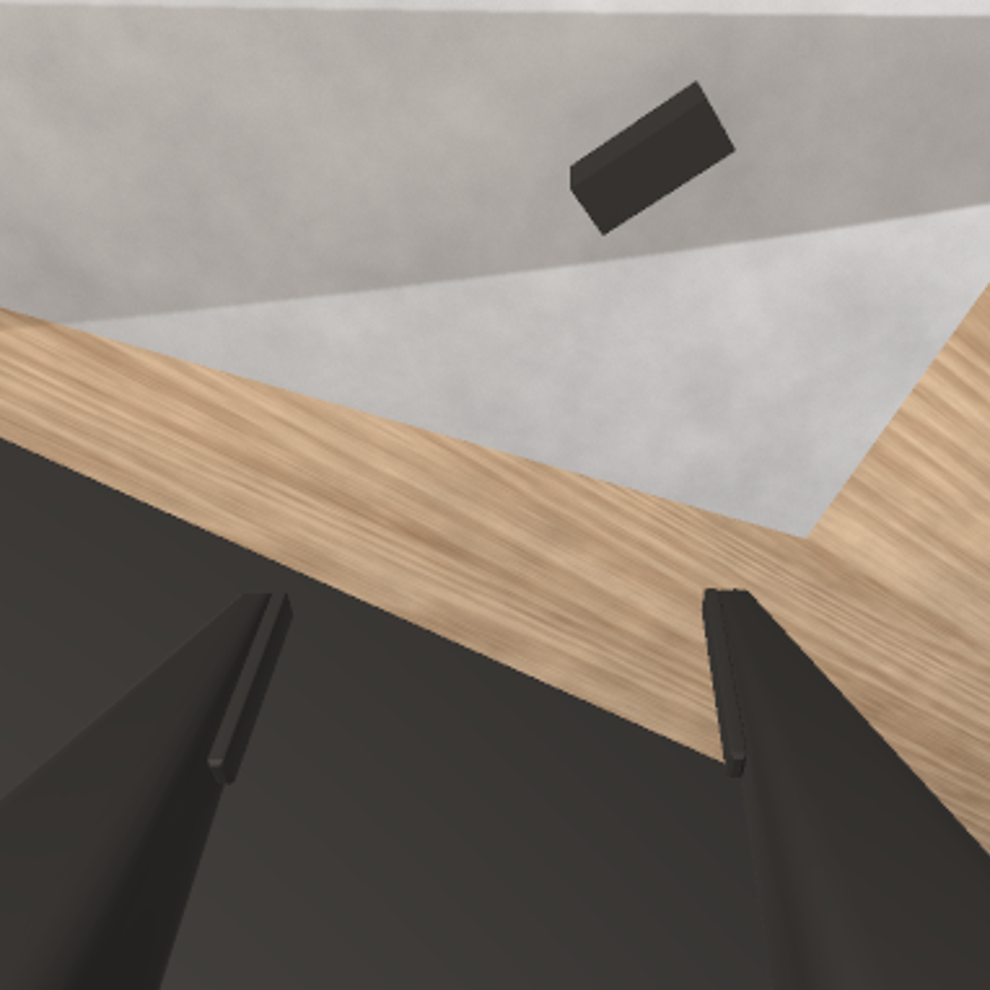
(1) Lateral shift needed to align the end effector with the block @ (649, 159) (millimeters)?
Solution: 37 millimeters to the right, roughly.
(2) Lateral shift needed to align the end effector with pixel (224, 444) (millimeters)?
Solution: 188 millimeters to the left, roughly.
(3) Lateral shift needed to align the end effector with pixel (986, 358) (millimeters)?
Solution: 220 millimeters to the right, roughly.
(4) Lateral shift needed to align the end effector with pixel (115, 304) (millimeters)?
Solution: 217 millimeters to the left, roughly.
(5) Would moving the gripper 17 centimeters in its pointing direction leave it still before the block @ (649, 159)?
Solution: Yep
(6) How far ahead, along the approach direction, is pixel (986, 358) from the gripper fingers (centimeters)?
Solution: Looks like 30.5 centimeters.
